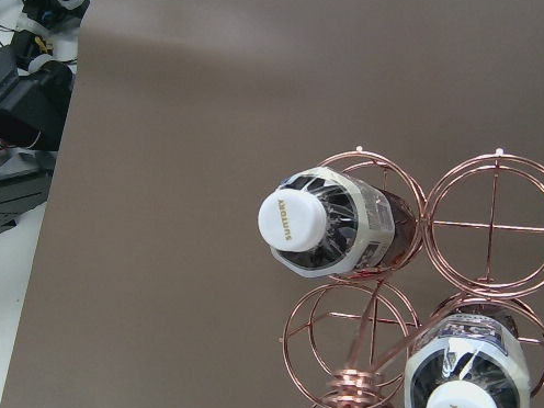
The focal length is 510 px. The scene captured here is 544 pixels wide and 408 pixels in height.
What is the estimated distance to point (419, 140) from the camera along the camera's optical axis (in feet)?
1.704

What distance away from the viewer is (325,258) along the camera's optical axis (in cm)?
28.4

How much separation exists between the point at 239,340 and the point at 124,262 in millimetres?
169

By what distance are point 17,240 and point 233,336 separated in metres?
0.407

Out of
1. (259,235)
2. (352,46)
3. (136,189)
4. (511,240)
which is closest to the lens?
(511,240)

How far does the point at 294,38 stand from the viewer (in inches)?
21.73

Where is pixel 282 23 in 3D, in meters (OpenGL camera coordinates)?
(0.011, 0.193, -0.555)

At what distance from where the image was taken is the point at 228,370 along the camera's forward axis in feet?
1.924

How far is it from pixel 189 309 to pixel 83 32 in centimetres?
34.9

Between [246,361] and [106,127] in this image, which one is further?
[106,127]

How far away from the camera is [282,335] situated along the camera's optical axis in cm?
56.7

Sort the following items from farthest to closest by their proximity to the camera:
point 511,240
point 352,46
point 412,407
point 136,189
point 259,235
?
point 136,189 > point 259,235 > point 352,46 > point 511,240 > point 412,407

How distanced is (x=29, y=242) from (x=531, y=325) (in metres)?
0.687

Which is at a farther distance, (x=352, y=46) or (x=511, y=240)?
(x=352, y=46)

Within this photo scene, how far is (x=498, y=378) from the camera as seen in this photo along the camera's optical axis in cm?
25.1

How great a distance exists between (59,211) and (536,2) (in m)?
0.574

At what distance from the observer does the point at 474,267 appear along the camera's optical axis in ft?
1.666

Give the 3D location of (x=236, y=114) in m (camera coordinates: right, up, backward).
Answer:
(-0.039, 0.099, -0.573)

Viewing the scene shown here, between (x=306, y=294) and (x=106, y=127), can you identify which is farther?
(x=106, y=127)

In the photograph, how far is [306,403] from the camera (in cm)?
56.1

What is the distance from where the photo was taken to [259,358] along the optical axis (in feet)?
1.888

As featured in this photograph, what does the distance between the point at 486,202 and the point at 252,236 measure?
249mm

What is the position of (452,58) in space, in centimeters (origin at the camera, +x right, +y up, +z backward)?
(18.0, 14.5, -50.8)
